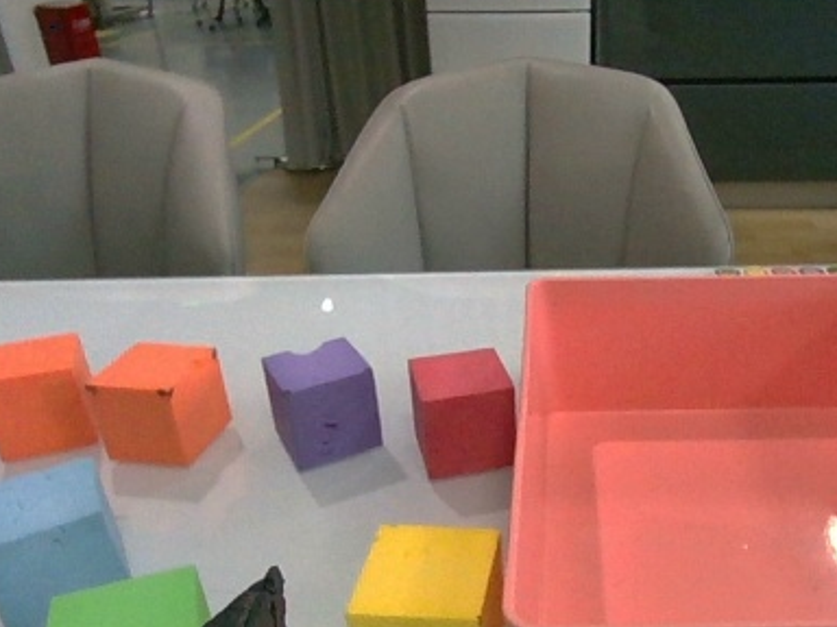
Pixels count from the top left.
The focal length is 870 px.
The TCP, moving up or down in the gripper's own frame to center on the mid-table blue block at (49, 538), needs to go 21.1 cm down.
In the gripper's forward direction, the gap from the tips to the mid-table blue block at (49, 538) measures 26.4 cm.
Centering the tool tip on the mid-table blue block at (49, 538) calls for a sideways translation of 25.7 cm left.
